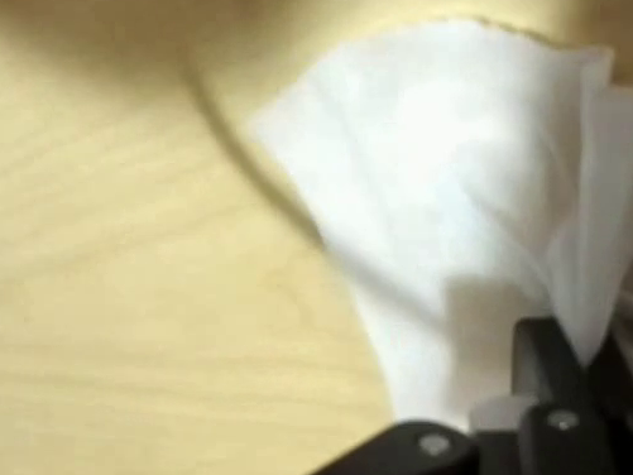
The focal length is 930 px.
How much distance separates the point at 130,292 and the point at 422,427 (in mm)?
153

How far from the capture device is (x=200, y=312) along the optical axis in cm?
24.2

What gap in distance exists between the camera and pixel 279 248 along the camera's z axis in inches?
8.25

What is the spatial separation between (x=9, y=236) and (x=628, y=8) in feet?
0.679

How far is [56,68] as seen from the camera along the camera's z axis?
0.749ft

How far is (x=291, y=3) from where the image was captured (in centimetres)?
17.3

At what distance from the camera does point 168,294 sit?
247 mm

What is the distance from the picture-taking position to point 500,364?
0.170 m

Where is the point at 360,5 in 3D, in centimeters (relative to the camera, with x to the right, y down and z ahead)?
(0.8, -4.0, 16.3)

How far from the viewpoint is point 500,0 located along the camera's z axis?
0.479 ft

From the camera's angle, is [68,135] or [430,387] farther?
[68,135]

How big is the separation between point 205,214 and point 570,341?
9.9cm

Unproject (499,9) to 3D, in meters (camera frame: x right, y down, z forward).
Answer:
(0.029, -0.036, 0.147)

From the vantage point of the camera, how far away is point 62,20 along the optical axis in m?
0.217

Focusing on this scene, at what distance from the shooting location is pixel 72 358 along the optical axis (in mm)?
301

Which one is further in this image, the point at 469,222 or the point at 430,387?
the point at 430,387

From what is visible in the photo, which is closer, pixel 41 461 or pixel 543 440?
pixel 543 440

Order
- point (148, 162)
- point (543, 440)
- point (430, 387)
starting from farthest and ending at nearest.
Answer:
1. point (148, 162)
2. point (430, 387)
3. point (543, 440)

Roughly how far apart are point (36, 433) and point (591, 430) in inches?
10.83

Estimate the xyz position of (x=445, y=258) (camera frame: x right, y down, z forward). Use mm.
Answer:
(24, 4, 169)

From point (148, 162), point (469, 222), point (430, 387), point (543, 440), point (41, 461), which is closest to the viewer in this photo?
point (543, 440)

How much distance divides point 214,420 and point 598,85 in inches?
6.44
